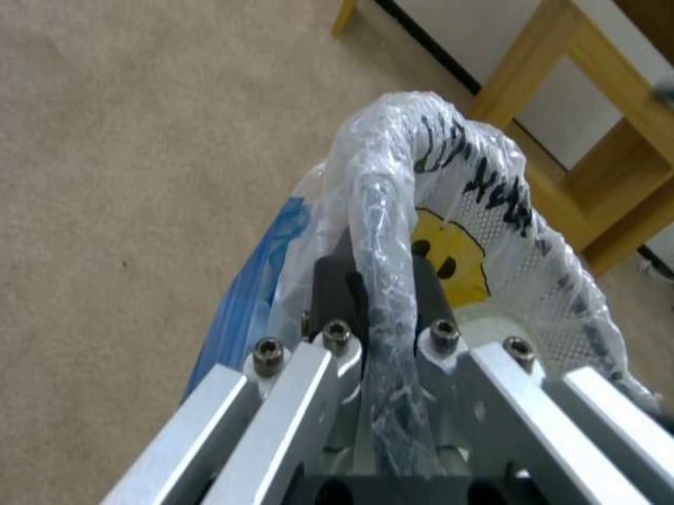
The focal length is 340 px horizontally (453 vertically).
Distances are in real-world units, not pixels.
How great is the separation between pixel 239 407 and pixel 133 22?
0.823 m

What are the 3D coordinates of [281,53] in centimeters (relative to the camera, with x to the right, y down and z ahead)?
(-15.7, -41.6, 93.9)

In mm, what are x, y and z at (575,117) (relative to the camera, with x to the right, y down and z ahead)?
(1206, -516, 1707)

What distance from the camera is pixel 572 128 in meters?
1.731

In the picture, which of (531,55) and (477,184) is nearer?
(477,184)

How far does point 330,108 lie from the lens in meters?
0.930

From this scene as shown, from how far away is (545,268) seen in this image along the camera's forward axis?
0.218 m

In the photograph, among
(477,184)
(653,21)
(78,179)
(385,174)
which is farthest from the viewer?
(653,21)

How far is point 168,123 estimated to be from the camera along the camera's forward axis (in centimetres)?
61.2

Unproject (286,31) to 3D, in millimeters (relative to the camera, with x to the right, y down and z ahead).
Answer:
(-153, -498, 1013)

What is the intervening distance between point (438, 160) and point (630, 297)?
1825 millimetres

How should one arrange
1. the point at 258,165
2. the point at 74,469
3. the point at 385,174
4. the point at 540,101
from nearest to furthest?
the point at 385,174 < the point at 74,469 < the point at 258,165 < the point at 540,101

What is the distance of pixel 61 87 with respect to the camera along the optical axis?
0.533 m

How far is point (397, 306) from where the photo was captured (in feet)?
0.333

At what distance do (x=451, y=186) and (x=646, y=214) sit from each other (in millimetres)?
1594

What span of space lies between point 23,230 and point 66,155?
0.370 ft

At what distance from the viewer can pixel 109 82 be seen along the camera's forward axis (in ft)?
1.931

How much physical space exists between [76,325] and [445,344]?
0.457 m

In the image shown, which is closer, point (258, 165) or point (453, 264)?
point (453, 264)

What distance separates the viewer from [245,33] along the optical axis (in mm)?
894

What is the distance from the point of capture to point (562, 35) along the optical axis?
1134 millimetres

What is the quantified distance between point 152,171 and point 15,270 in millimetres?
209

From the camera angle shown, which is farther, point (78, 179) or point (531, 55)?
point (531, 55)
